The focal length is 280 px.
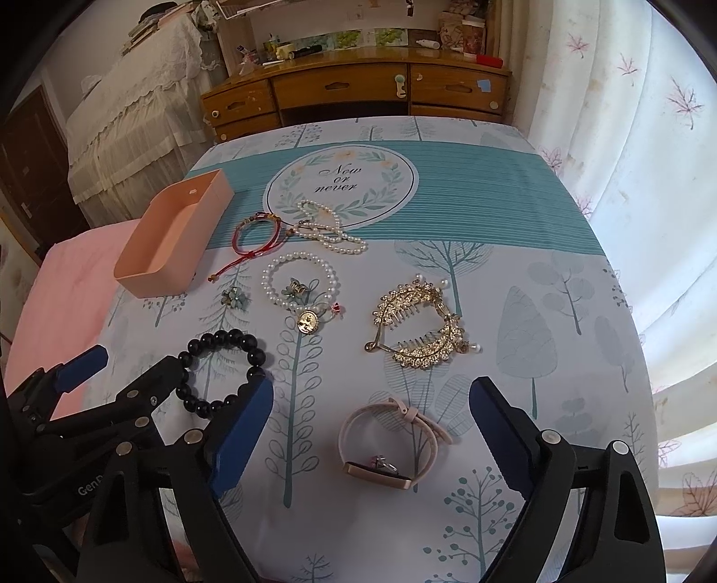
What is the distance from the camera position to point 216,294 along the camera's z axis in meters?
0.256

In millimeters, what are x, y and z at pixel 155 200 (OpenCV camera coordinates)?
(-331, -167, 306)

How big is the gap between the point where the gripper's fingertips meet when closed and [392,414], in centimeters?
7.3

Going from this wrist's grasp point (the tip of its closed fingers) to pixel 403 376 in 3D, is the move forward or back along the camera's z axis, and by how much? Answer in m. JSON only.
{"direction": "forward", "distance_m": 0.072}

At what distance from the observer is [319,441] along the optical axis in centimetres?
18.1

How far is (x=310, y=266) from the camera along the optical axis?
263mm

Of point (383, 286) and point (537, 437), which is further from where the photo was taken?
point (383, 286)

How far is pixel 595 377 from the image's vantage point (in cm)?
17.9

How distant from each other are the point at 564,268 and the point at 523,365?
0.130 metres

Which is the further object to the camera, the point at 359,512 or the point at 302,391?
the point at 302,391

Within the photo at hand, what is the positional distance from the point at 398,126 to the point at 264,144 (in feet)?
0.831

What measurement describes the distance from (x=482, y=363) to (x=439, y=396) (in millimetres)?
44

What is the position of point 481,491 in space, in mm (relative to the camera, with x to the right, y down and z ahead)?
(79, 129, 152)

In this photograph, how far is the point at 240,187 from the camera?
0.357 meters

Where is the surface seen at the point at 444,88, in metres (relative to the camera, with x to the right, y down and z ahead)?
(0.254, -0.747, 0.691)

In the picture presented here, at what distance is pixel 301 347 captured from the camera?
0.722ft

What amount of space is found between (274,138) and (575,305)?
0.556 metres

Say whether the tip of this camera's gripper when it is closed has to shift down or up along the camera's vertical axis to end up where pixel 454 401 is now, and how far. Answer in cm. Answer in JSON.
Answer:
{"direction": "down", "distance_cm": 3.2}

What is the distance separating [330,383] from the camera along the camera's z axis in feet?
0.666

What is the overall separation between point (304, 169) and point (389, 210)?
0.534 ft

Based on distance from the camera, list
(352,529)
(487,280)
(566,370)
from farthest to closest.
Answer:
(487,280), (566,370), (352,529)

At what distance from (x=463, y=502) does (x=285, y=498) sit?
0.127 meters

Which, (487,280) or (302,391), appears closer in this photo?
(302,391)

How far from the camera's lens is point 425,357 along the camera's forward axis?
204mm

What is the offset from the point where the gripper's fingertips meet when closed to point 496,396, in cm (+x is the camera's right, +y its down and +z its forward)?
(4.6, -0.3, -3.7)

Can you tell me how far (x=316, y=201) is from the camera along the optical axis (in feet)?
1.033

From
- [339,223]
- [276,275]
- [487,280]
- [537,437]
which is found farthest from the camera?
[339,223]
